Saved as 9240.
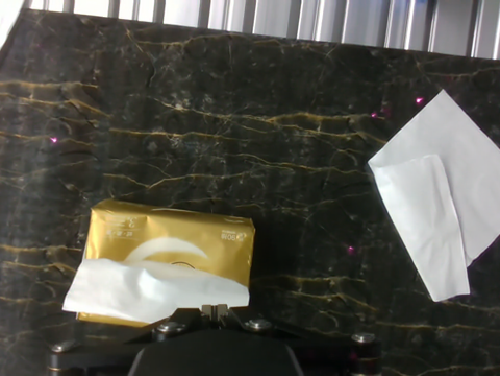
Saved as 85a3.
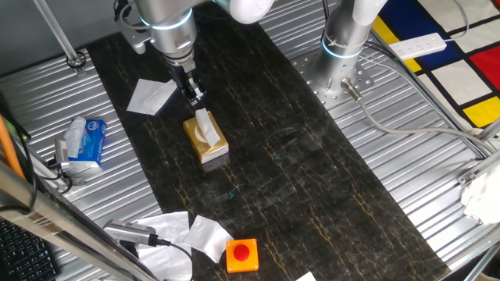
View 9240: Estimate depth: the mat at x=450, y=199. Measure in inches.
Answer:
About 17.1 inches
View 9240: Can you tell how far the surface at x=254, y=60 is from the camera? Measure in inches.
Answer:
About 16.6 inches
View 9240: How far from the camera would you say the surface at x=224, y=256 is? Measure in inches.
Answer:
About 14.6 inches
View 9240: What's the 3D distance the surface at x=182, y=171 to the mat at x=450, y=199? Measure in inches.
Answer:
About 9.6 inches
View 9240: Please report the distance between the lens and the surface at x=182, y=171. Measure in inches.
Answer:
About 16.6 inches
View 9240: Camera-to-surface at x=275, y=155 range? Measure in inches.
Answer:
About 16.8 inches
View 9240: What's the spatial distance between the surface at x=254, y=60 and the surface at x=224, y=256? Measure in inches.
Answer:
About 7.0 inches
